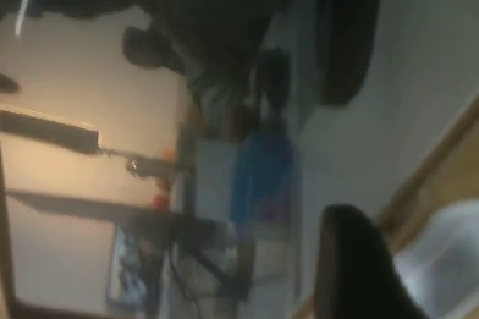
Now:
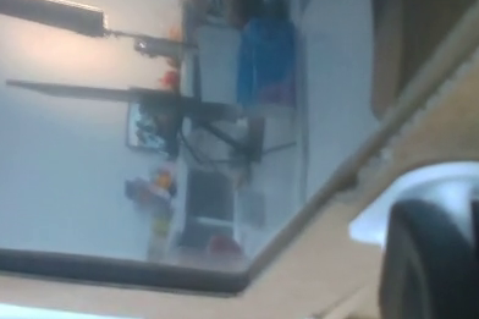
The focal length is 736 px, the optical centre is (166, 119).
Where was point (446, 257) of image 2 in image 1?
on the gripper
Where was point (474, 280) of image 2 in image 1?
on the gripper
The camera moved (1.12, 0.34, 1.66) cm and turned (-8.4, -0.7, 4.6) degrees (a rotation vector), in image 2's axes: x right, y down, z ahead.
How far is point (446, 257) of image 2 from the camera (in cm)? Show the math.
Match in image 1: it moves with the camera, so can't triangulate
Depth ≈ 8.9 cm
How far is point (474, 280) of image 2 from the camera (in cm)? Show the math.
Match in image 1: it moves with the camera, so can't triangulate
Depth ≈ 8.1 cm
